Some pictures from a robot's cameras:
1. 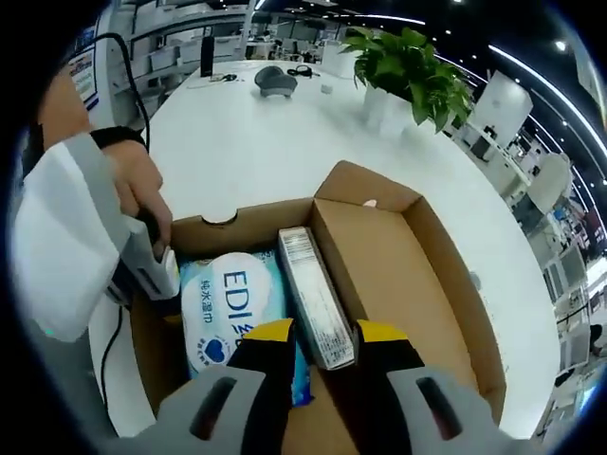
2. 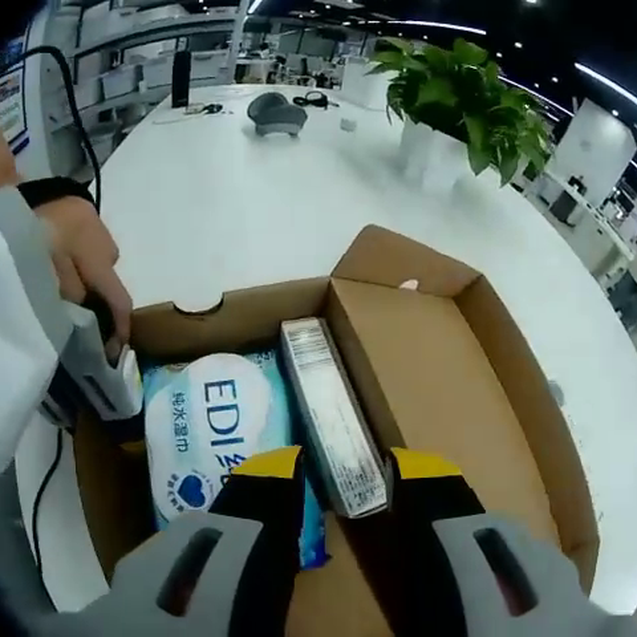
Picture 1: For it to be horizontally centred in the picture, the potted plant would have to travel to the left.
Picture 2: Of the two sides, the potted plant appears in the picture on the right.
